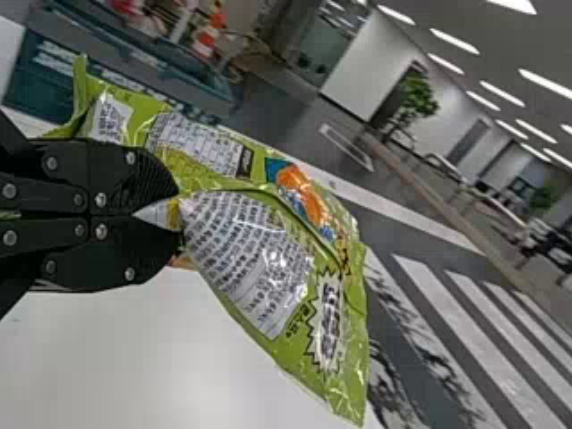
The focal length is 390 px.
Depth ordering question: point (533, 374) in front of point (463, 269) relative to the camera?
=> Yes
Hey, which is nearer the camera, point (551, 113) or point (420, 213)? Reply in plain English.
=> I'd say point (420, 213).
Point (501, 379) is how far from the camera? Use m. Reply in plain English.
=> I'd say 2.66 m.
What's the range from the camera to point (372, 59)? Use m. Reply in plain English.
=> Maybe 9.69 m.
